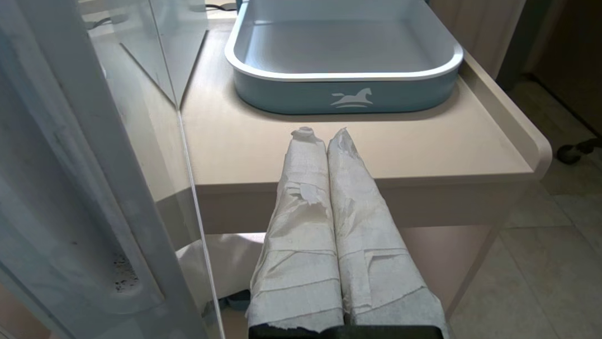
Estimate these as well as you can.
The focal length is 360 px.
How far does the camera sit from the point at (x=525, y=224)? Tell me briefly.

The depth is 147.5 centimeters.

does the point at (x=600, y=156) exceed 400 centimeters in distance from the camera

Nope

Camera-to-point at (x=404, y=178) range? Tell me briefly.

I'd say 41.6 centimeters.

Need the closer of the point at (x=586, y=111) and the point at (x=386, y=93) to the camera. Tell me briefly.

The point at (x=386, y=93) is closest.

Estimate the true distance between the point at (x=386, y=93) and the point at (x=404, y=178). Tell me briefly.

Around 13.3 centimeters.

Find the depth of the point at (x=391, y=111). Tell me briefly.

I'd estimate 50.9 centimeters.

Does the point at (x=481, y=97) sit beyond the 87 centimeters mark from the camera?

Nope

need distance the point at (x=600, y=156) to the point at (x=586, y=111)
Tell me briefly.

I get 33.8 centimeters.

